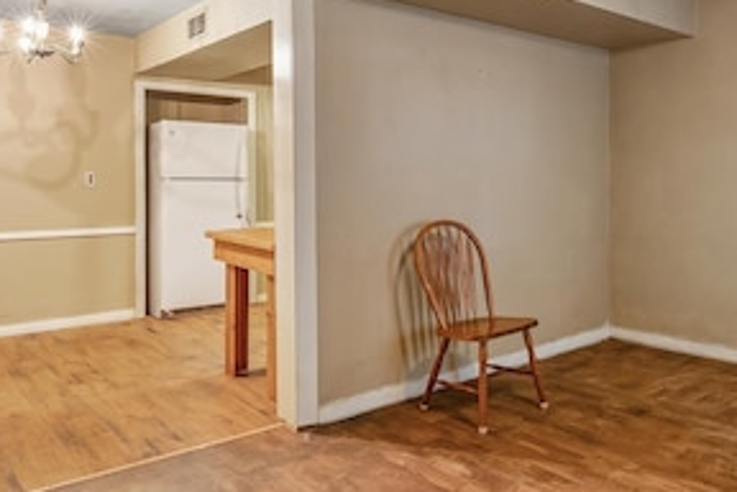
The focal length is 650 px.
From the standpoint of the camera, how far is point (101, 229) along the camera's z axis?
5.56m

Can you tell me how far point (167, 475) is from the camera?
9.18 feet

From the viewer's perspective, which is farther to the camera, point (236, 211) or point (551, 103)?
point (236, 211)

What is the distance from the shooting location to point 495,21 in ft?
11.9

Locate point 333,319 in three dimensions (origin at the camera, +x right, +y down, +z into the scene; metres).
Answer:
(-0.14, 0.34, 3.26)

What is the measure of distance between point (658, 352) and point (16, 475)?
11.7ft

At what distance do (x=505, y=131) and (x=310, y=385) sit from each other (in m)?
1.86

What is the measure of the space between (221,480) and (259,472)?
144mm

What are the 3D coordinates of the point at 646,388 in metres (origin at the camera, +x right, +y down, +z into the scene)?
(1.56, 0.77, 3.49)

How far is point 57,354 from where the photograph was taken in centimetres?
466

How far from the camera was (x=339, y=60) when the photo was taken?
315 centimetres

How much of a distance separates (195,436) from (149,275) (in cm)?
285

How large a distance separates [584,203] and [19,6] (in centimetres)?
409

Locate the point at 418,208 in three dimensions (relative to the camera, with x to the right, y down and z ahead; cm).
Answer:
(30, -22, 351)

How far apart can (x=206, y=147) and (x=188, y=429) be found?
305 centimetres

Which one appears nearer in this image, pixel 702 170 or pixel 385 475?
pixel 385 475

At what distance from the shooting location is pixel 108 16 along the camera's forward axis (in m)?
4.88

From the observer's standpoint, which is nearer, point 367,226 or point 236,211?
point 367,226

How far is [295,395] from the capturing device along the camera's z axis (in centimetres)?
313

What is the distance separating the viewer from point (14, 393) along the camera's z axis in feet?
12.8

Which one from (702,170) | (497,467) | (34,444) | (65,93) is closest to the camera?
(497,467)

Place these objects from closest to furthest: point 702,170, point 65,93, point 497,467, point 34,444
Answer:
point 497,467 → point 34,444 → point 702,170 → point 65,93

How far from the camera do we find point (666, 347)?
4213 millimetres
